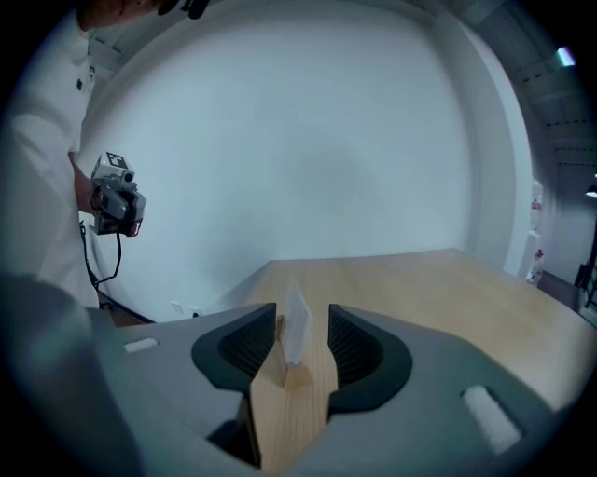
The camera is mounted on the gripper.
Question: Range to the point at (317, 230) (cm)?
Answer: 54.6

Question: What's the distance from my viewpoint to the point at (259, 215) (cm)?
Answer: 54.6

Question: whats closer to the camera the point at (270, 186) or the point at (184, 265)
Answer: point at (270, 186)

